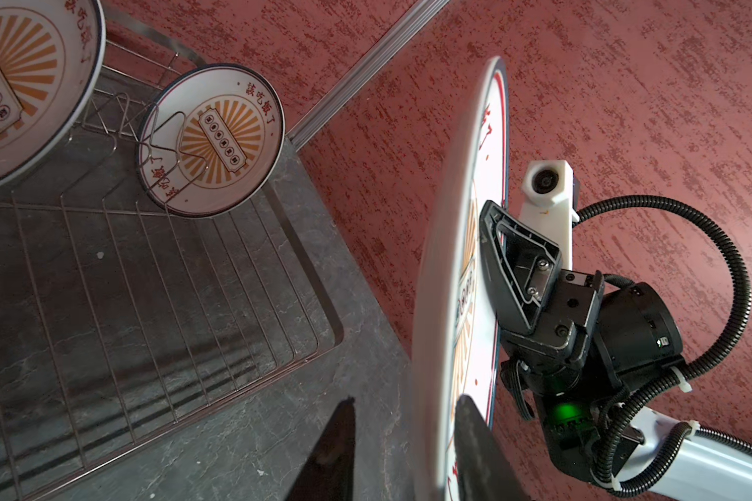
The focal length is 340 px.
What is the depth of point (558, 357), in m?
0.21
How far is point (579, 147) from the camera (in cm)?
65.1
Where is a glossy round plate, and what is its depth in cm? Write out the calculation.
Pixel: (212, 136)
Opposite edges: (179, 214), (242, 67)
Apparent size = sqrt((242 - 179)**2 + (214 - 67)**2) = 160 px
Real size ~ 17.7 cm
Distance = focal length * real size / apparent size = 340 * 17.7 / 160 = 37.6 cm
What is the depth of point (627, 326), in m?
0.26
